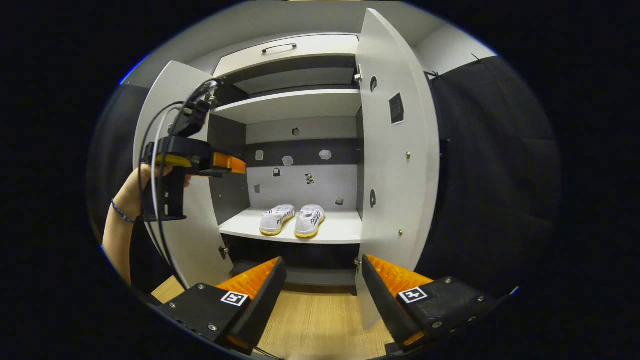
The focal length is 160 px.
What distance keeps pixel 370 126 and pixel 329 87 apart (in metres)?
0.460

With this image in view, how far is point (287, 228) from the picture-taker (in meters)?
0.499

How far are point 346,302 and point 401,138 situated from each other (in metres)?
0.634

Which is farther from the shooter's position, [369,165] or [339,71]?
[339,71]

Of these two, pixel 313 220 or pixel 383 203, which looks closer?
pixel 383 203

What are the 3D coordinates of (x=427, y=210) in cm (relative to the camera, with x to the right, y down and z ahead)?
(9.8, 2.8, 12.2)

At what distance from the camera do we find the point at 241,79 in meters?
0.424

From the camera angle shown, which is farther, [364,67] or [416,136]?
[364,67]

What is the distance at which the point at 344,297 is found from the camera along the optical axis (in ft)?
1.542

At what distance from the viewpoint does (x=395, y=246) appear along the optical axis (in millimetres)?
175

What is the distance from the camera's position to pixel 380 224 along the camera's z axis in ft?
0.800

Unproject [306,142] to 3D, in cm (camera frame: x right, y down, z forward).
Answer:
(-6.2, -19.6, 64.7)

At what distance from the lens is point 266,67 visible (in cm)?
37.8

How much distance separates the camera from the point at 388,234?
8.11 inches

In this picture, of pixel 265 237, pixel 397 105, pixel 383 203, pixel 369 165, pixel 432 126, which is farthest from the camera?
pixel 265 237

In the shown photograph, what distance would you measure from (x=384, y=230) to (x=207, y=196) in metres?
0.494

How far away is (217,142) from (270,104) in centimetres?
23.7

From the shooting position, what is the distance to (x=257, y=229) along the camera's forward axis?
0.479m

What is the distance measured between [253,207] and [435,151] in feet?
2.465

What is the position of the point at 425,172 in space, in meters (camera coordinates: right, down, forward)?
(0.093, -0.011, 0.120)

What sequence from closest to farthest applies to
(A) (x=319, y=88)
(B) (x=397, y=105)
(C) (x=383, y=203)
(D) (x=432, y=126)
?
(D) (x=432, y=126) → (B) (x=397, y=105) → (C) (x=383, y=203) → (A) (x=319, y=88)

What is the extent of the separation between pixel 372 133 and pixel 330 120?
1.269 feet

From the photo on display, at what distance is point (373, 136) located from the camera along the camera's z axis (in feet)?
0.922
